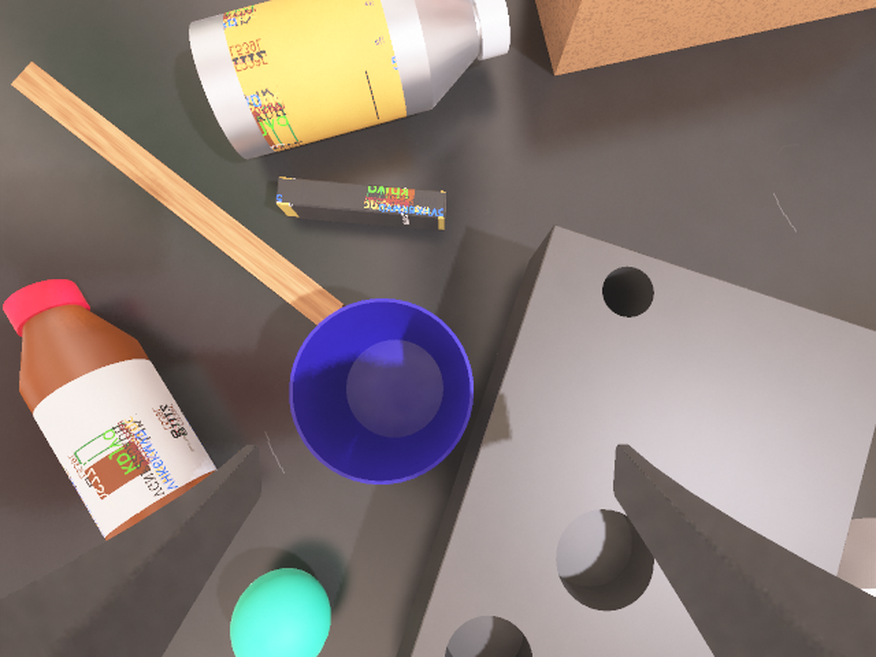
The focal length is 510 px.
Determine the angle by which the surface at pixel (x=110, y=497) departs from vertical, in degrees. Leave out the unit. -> 82
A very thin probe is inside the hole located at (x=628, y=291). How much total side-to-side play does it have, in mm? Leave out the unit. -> 20
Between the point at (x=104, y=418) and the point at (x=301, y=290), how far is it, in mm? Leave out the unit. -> 100
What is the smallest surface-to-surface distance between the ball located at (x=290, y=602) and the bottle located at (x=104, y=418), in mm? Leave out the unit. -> 37
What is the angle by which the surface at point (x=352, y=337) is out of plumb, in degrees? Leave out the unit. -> 15
